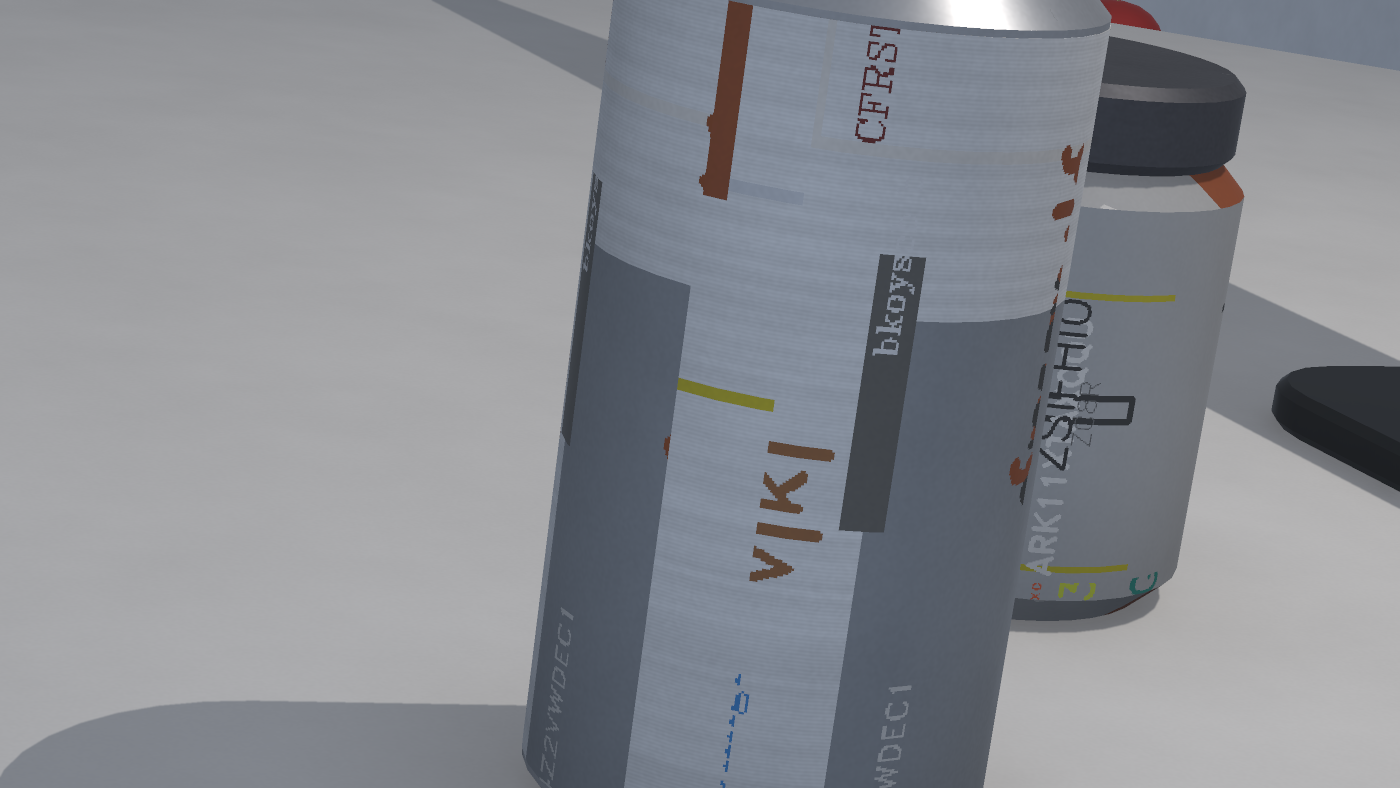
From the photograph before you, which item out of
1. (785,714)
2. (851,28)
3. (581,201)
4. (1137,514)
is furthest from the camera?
(581,201)

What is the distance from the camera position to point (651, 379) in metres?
0.39

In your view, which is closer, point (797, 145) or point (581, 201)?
point (797, 145)

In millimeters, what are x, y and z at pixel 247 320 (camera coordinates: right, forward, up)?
(-97, 645, 16)

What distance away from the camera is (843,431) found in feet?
1.25

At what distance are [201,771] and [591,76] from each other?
607 mm

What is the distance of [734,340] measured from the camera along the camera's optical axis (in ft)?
1.25

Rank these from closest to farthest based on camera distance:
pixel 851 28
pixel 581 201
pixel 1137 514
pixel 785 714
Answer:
pixel 851 28 → pixel 785 714 → pixel 1137 514 → pixel 581 201

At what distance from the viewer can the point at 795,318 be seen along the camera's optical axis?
37.8 cm

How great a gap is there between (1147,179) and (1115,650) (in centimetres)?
8.1

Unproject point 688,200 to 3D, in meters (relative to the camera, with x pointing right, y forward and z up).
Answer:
(-0.001, 0.380, 0.025)

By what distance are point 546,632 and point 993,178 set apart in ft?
0.30

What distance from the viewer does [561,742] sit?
408 millimetres

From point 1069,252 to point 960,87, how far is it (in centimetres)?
3.7

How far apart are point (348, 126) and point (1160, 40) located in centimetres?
50.8

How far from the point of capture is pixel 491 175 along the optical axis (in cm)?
82.4

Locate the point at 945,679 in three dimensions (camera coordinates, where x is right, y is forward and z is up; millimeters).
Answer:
(33, 399, -38)

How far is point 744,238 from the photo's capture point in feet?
1.24

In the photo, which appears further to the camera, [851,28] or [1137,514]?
[1137,514]

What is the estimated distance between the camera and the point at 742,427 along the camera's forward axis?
383 millimetres

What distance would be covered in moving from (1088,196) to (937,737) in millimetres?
127

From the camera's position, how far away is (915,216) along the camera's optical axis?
0.38 metres
